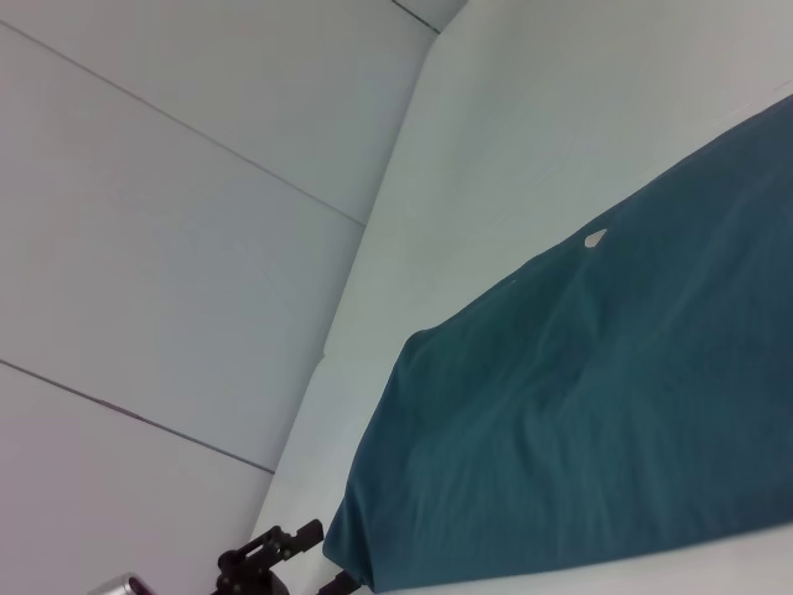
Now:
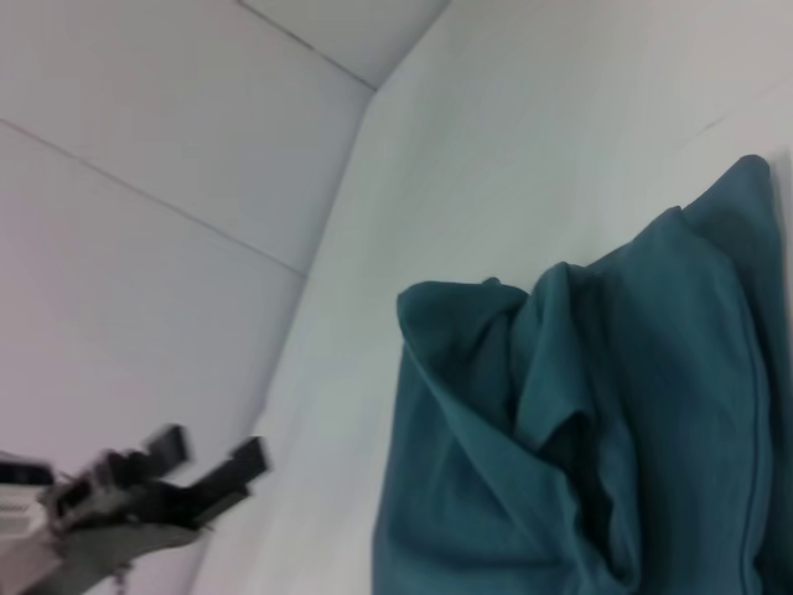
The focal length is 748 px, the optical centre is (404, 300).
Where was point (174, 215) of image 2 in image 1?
[235, 161]
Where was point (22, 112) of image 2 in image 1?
[89, 55]
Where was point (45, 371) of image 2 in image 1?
[112, 311]
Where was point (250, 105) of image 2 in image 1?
[312, 51]
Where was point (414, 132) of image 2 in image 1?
[479, 78]
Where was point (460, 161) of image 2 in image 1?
[529, 108]
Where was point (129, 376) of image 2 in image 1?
[192, 319]
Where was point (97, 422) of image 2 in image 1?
[161, 362]
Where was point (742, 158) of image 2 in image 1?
out of view
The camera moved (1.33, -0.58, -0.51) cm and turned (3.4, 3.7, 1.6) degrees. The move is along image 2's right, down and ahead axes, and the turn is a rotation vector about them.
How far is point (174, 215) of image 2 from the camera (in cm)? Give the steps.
Same point in image 1: (235, 161)
Lens distortion: small
Corrected for the turn = (235, 161) rotated by (-3.4, -3.7, -1.6) degrees = (182, 210)
Shift in x = 182 − 174 = 8 px, too small to triangulate
Estimated depth ≈ 104.7 cm
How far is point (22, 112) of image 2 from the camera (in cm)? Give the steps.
Same point in image 1: (89, 55)
Lens distortion: small
Corrected for the turn = (89, 55) rotated by (-3.4, -3.7, -1.6) degrees = (30, 106)
Shift in x = 30 − 22 = 8 px, too small to triangulate
Estimated depth ≈ 98.1 cm
